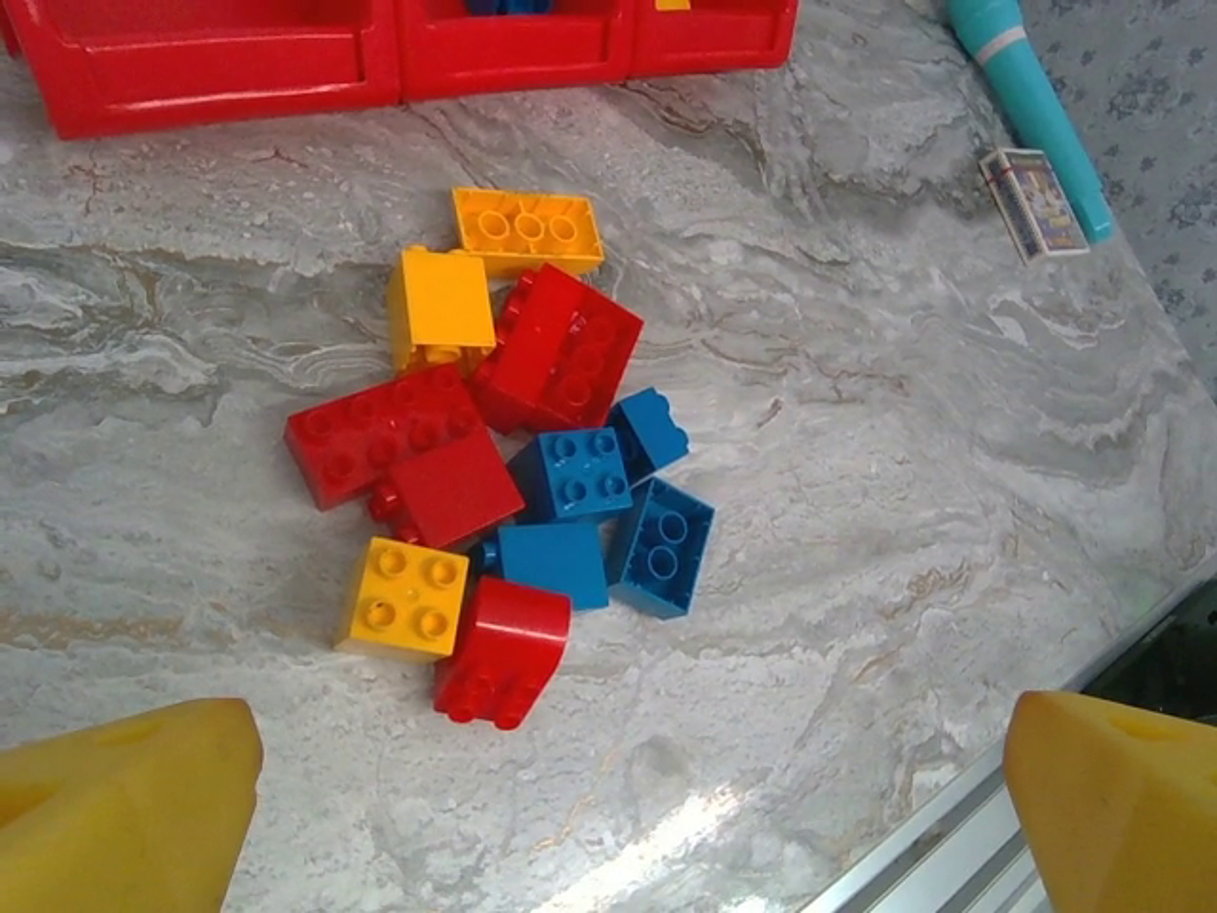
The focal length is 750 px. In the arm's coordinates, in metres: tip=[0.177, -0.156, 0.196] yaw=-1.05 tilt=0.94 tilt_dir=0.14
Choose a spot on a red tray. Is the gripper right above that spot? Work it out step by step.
Red tray: at (120, 65)
Spot straight below the gripper: (373, 759)
Gap right in the image ≈ -0.114 m
Gap up in the image ≈ 0.204 m
Image right, in the arm's axes = (cos(yaw), sin(yaw)) = (cos(-1.05), sin(-1.05)) = (0.498, -0.867)
Image up, in the arm's axes = (-sin(yaw), cos(yaw)) = (0.867, 0.498)
Move = gap right × image right + gap up × image up = -0.114 × (0.498, -0.867) + 0.204 × (0.867, 0.498) = (0.120, 0.200) m
Goal = tip + move = (0.177, -0.156) + (0.120, 0.200) = (0.297, 0.044) m
Length of the move = √(0.120² + 0.200²) = 0.233 m
Lined up (within 0.02 m)? 0.233 ≥ 0.02, so no
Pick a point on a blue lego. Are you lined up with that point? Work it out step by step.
Blue lego: at (656, 546)
Spot straight below the gripper: (373, 759)
Gap right in the image ≈ 0.098 m
Gap up in the image ≈ 0.080 m
Image right, in the arm's axes = (cos(yaw), sin(yaw)) = (cos(-1.05), sin(-1.05)) = (0.498, -0.867)
Image up, in the arm's axes = (-sin(yaw), cos(yaw)) = (0.867, 0.498)
Move = gap right × image right + gap up × image up = 0.098 × (0.498, -0.867) + 0.080 × (0.867, 0.498) = (0.118, -0.045) m
Goal = tip + move = (0.177, -0.156) + (0.118, -0.045) = (0.295, -0.201) m
Length of the move = √(0.118² + (-0.045)²) = 0.126 m
Lined up (within 0.02 m)? 0.126 ≥ 0.02, so no
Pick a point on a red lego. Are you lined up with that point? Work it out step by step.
Red lego: at (497, 674)
Spot straight below the gripper: (373, 759)
Gap right in the image ≈ 0.031 m
Gap up in the image ≈ 0.026 m
Image right, in the arm's axes = (cos(yaw), sin(yaw)) = (cos(-1.05), sin(-1.05)) = (0.498, -0.867)
Image up, in the arm's axes = (-sin(yaw), cos(yaw)) = (0.867, 0.498)
Move = gap right × image right + gap up × image up = 0.031 × (0.498, -0.867) + 0.026 × (0.867, 0.498) = (0.038, -0.014) m
Goal = tip + move = (0.177, -0.156) + (0.038, -0.014) = (0.215, -0.170) m
Length of the move = √(0.038² + (-0.014)²) = 0.040 m
Lined up (within 0.02 m)? 0.040 ≥ 0.02, so no
